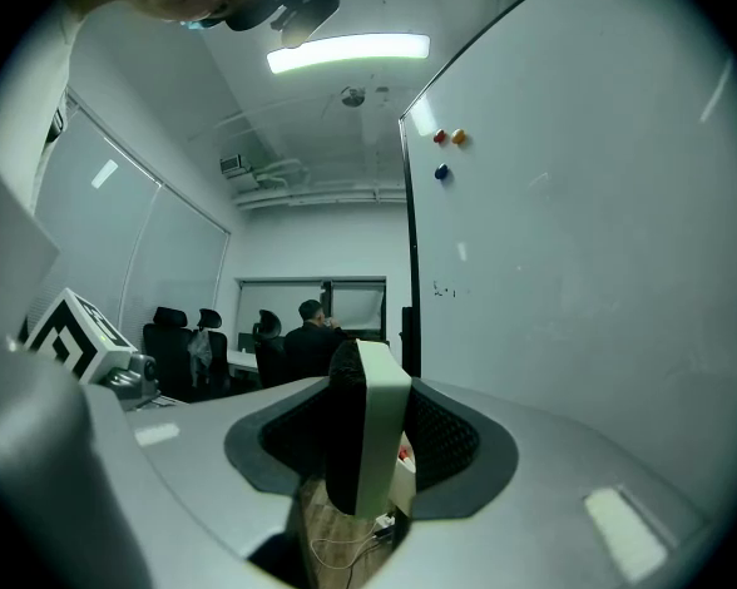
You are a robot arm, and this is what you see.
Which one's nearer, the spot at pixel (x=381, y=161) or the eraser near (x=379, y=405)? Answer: eraser near (x=379, y=405)
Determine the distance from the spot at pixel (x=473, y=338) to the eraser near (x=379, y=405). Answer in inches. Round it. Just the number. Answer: 8
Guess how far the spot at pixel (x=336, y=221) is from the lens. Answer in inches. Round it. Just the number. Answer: 97
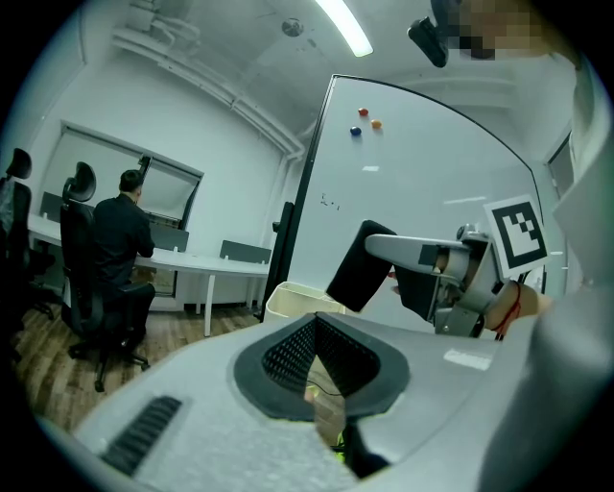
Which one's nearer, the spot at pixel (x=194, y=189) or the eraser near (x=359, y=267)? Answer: eraser near (x=359, y=267)
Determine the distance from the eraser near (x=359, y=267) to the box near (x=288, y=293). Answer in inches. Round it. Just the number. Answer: 5
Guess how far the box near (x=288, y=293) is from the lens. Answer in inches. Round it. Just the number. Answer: 10
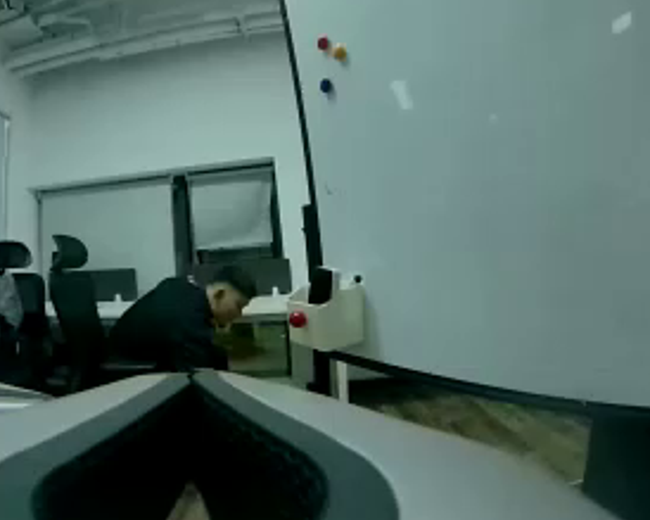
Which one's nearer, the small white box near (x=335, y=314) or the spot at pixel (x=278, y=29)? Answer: small white box near (x=335, y=314)
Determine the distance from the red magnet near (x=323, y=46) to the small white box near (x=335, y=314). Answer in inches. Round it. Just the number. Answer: 21
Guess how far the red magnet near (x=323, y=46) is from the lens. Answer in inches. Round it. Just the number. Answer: 27
